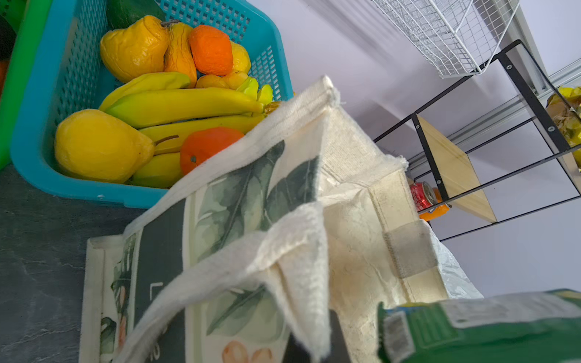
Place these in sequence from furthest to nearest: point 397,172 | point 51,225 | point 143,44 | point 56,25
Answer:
point 143,44, point 51,225, point 56,25, point 397,172

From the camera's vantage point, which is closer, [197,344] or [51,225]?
[197,344]

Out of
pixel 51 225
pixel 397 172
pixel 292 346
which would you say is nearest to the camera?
pixel 292 346

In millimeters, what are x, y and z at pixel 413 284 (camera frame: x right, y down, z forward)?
(99, 77, 190)

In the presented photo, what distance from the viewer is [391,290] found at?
18.8cm

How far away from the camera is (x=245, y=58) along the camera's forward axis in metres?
0.444

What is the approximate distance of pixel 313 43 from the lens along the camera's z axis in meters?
0.490

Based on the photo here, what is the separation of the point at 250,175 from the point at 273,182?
0.020 m

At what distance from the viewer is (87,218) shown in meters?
0.269

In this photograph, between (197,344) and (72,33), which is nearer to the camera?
(197,344)

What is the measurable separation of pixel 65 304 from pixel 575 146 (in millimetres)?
617

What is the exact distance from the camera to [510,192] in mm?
642

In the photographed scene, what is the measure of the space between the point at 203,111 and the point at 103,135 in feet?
0.410

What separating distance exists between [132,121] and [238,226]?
204 mm

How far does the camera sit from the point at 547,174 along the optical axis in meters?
0.589

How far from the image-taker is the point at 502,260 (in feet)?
2.058

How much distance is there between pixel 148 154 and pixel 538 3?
0.707 meters

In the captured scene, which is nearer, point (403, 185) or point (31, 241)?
point (403, 185)

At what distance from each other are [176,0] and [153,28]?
0.117m

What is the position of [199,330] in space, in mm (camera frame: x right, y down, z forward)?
(-40, 63, 113)

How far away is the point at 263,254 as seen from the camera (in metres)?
0.078

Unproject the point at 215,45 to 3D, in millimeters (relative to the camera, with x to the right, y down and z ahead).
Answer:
(-107, -185, 372)

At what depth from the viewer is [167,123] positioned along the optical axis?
282 millimetres
